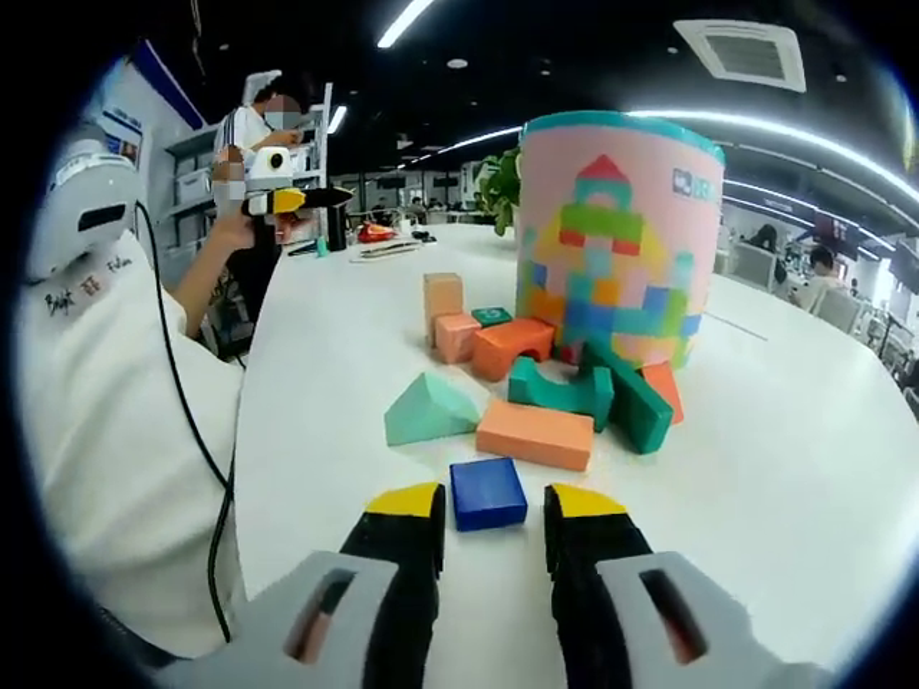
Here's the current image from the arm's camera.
- Tell me how long the orange block at pixel (532,434) is, end to end. Use inches. Reply in plain English.
- Roughly 2 inches.
- Which of the orange block at pixel (532,434) or the small green block at pixel (490,316) is the shorter distance from the camera? Reply in plain English.
- The orange block, I think.
- Please tell me the depth of the potted plant at pixel (498,187) as seen from the camera. Use inches. Reply in plain English.
- Depth: 27 inches.
- How far is the potted plant at pixel (498,187) located from the bucket at pixel (621,193)? Use inches. Reply in plain English.
- About 23 inches apart.
